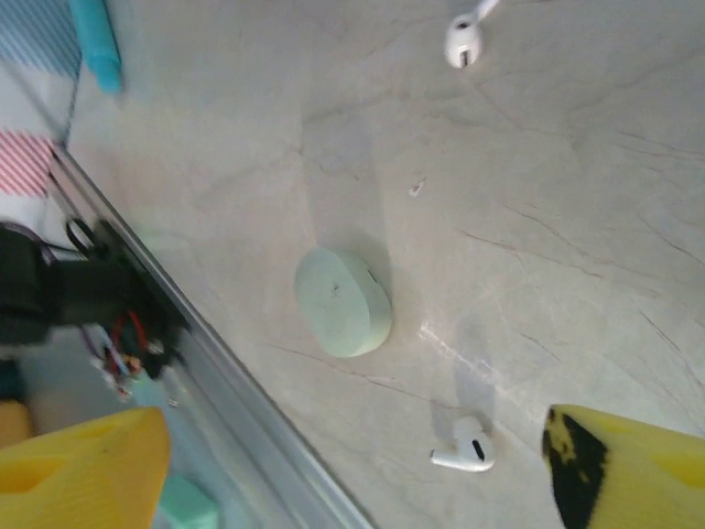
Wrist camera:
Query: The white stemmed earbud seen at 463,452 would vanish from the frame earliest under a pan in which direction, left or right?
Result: left
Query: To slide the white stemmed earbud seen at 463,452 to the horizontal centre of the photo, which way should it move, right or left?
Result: left
